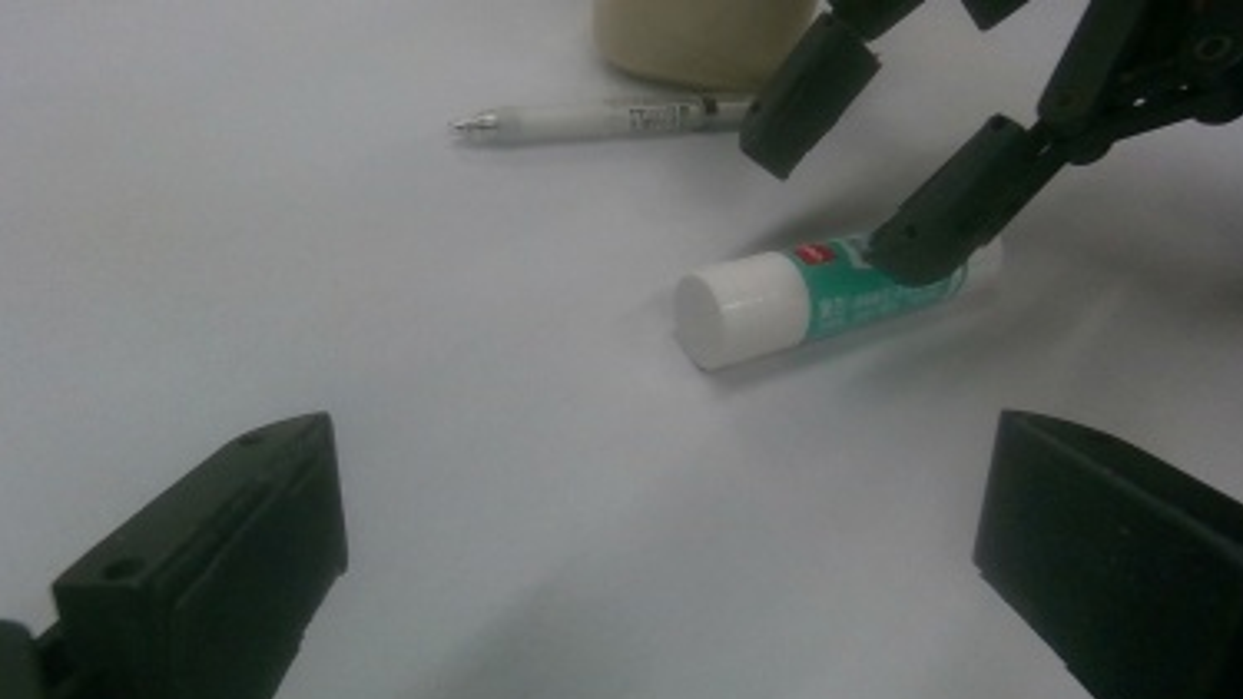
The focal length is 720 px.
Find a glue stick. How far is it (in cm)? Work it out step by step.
Location: (767, 303)
Edge pixels: (825, 243), (849, 329)
Apparent size = √((849 - 825)² + (329 - 243)²) = 89 px
Actual size ≈ 2.4 cm
Depth = focal length · actual size / apparent size = 720 · 2.4 / 89 = 19.4 cm
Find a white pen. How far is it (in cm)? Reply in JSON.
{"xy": [631, 117], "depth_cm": 25.5}
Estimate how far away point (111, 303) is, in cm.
18.5
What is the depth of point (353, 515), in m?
0.15
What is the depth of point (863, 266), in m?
0.19
